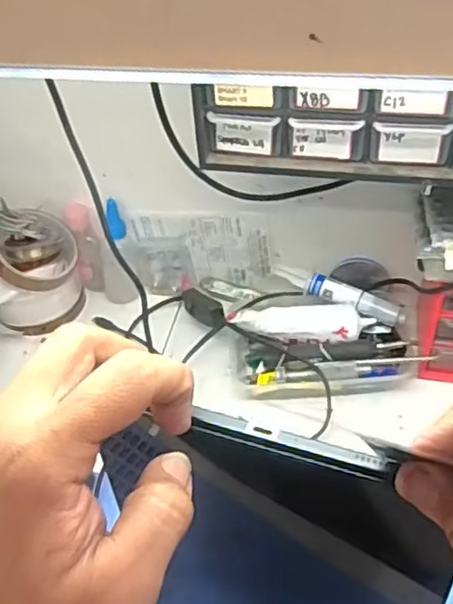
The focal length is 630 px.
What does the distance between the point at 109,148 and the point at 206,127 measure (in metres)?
0.20

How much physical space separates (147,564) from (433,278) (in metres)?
0.37

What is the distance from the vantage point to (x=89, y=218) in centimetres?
65.9

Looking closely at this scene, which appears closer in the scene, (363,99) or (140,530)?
(140,530)

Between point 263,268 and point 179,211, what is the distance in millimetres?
104

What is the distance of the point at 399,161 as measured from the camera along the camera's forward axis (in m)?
0.42

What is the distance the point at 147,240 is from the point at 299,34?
0.50 m

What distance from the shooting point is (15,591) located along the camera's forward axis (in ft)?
0.66

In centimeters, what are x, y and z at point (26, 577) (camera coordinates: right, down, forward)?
(-6.4, 8.8, 20.2)

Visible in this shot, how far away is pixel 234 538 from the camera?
0.48 m

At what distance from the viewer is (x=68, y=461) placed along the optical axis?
212 mm

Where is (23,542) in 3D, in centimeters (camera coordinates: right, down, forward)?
(-6.6, 7.8, 20.4)

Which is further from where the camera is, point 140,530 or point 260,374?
point 260,374

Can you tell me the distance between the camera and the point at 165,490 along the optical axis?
22.2cm

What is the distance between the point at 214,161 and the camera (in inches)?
17.69

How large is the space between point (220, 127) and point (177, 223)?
221mm

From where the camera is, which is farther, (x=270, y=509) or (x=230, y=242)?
(x=230, y=242)

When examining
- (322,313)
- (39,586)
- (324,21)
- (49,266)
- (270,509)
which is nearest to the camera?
(324,21)

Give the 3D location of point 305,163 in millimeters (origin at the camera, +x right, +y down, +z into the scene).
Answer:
(55, -96, 439)

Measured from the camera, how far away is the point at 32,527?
20.5cm

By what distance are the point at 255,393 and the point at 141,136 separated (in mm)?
260

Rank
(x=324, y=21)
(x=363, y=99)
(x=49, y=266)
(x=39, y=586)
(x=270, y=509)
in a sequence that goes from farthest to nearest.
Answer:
1. (x=49, y=266)
2. (x=270, y=509)
3. (x=363, y=99)
4. (x=39, y=586)
5. (x=324, y=21)

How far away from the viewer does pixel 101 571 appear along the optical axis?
202mm
